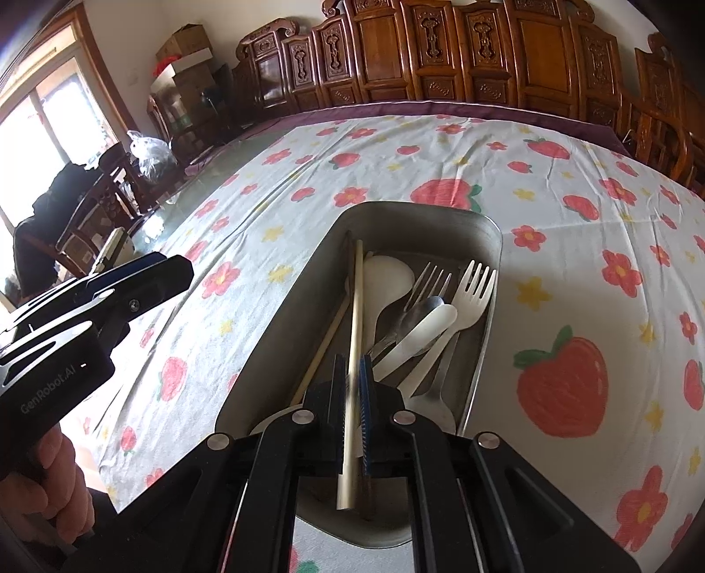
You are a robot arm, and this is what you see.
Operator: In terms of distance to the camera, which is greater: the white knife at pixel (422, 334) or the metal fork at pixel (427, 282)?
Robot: The metal fork, it's more distant.
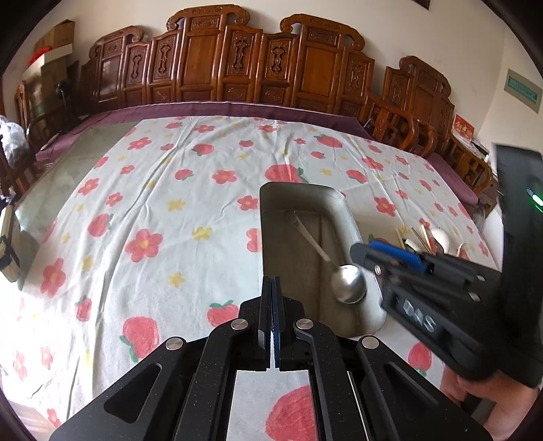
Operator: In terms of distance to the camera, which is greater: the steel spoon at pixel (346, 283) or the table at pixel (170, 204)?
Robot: The table, it's more distant.
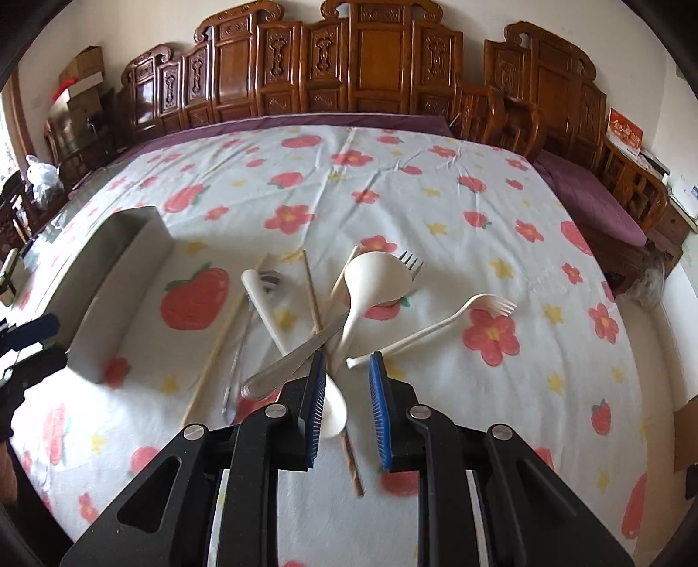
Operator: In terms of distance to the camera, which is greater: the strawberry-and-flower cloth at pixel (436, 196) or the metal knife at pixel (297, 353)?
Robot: The strawberry-and-flower cloth, it's more distant.
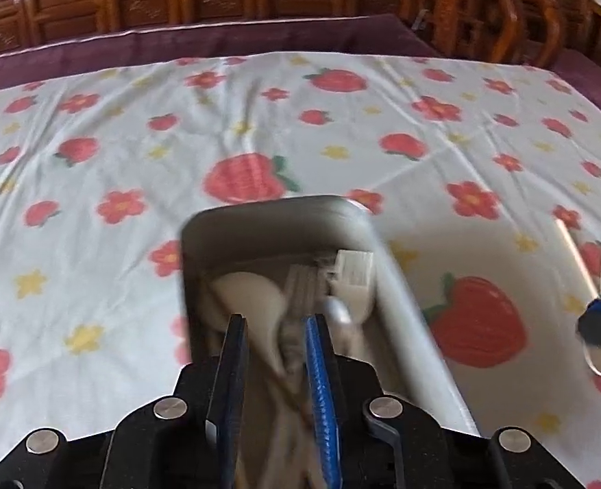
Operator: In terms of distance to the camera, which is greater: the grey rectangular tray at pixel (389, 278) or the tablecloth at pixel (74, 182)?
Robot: The tablecloth, it's more distant.
